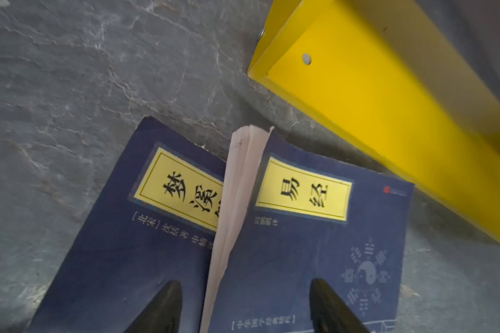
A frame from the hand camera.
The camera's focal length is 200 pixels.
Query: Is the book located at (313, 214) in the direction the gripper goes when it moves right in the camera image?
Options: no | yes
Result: yes
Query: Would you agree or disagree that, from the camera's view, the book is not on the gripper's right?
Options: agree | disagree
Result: disagree
